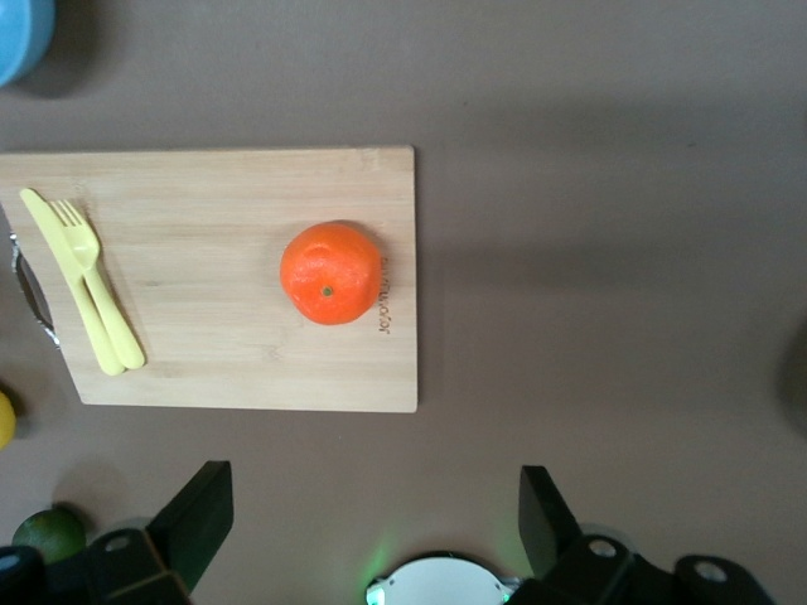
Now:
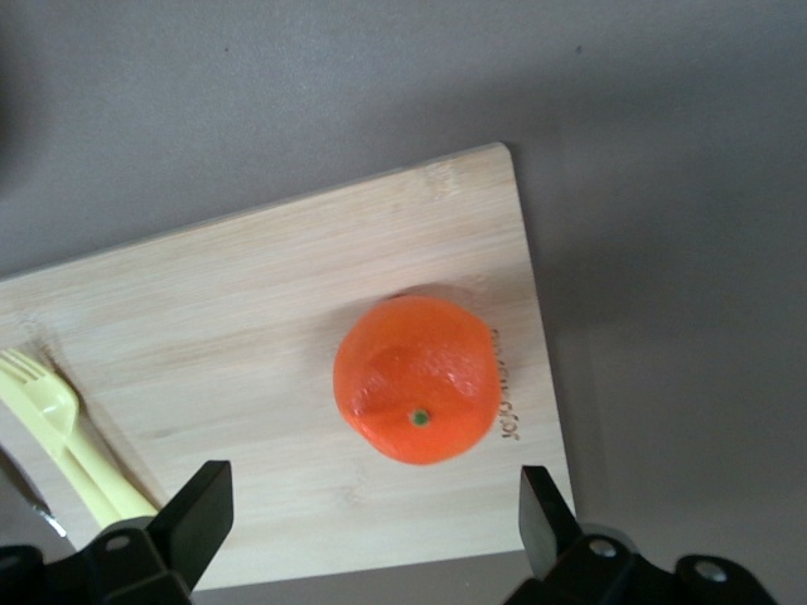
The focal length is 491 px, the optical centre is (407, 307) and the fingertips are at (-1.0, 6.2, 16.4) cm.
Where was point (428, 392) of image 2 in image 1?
[334, 277]
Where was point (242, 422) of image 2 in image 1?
[211, 286]
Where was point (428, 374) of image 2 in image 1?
[337, 267]
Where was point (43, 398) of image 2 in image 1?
[76, 240]
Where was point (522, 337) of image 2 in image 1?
[402, 266]
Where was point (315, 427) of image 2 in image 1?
[260, 300]
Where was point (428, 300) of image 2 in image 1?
[347, 228]
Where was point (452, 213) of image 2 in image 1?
[373, 180]
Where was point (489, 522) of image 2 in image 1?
[360, 388]
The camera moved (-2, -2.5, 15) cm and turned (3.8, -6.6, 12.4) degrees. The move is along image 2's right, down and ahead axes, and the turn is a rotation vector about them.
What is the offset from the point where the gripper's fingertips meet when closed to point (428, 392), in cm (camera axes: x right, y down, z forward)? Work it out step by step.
Same point in image 1: (334, 277)
Lens distortion: small
Without the rotation = (334, 277) rotated by (-3.8, 6.6, -12.4) degrees = (390, 320)
Disparity in y = 320 - 392 = -72 px
Pixels from centre = 320 - 307 = 13 px
Depth = (focal length * move down - pixels from centre * move ahead) / disparity = (491 * (-2.5) - 13 * 15) / (-72) = (-1227.5 - 195) / (-72) = -1422.5 / (-72) = 19.8 cm
Right of the camera = (x - centre x) * depth / focal length = (428 - 407) * 19.8 / 491 = 0.8 cm
Down from the camera = (y - centre y) * depth / focal length = (392 - 307) * 19.8 / 491 = 3.4 cm
Offset = (right, down, depth) - fingertips = (0.8, 3.4, 19.8) - (-1.0, 6.2, 16.4) = (1.8, -2.8, 3.4) cm
Between the fingers? no
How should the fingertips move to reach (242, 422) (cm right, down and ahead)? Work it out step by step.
Same point in image 1: (211, 286)
Lens distortion: small
Without the rotation = (211, 286) rotated by (-3.8, 6.6, -12.4) degrees = (277, 354)
Disparity in y = 354 - 422 = -68 px
Pixels from centre = 354 - 307 = 47 px
Depth = (focal length * move down - pixels from centre * move ahead) / disparity = (491 * (-2.5) - 47 * 15) / (-68) = (-1227.5 - 705) / (-68) = -1932.5 / (-68) = 28.4 cm
Right of the camera = (x - centre x) * depth / focal length = (242 - 407) * 28.4 / 491 = -9.5 cm
Down from the camera = (y - centre y) * depth / focal length = (422 - 307) * 28.4 / 491 = 6.7 cm
Offset = (right, down, depth) - fingertips = (-9.5, 6.7, 28.4) - (-1.0, 6.2, 16.4) = (-8.5, 0.5, 12.0) cm
Between the fingers? no
